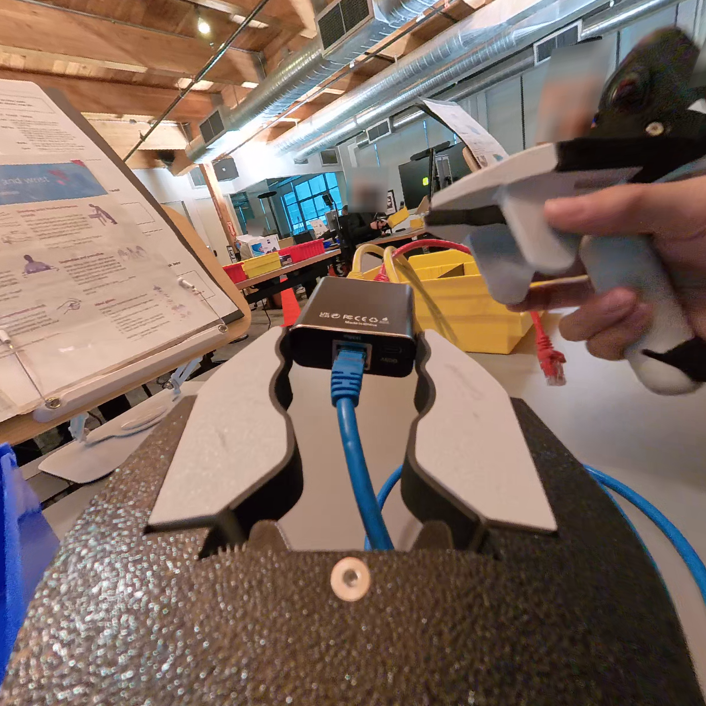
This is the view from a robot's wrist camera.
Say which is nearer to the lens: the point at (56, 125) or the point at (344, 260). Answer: the point at (56, 125)
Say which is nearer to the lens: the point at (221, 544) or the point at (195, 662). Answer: the point at (195, 662)
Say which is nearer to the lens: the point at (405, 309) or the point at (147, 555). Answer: the point at (147, 555)
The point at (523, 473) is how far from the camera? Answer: 69 mm
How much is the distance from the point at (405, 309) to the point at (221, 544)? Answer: 108 mm
